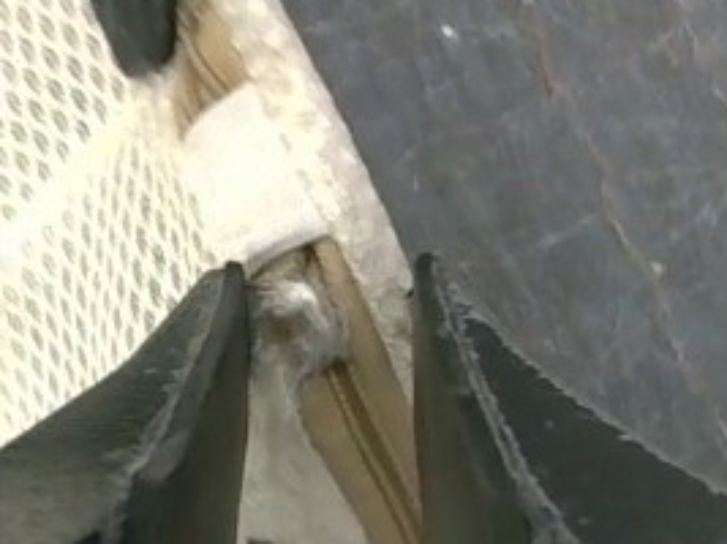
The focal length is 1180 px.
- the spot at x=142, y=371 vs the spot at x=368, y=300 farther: the spot at x=368, y=300
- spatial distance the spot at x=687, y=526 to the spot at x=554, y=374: 295 mm
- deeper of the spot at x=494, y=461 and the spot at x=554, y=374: the spot at x=554, y=374
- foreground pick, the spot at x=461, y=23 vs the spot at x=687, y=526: the spot at x=687, y=526
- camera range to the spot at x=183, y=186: 165 mm
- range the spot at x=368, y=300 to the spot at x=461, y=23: 270 mm
